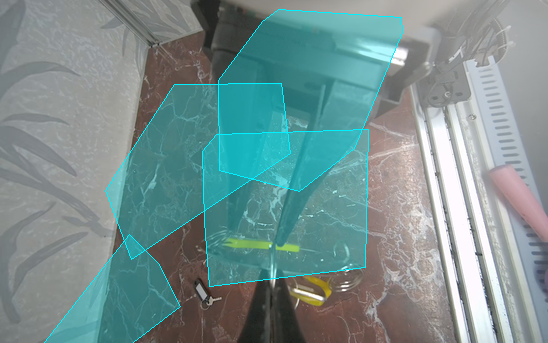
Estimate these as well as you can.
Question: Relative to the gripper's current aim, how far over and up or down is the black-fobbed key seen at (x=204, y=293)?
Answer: 13.8 cm left / 29.9 cm down

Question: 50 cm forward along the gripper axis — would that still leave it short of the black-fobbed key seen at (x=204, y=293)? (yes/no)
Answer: no

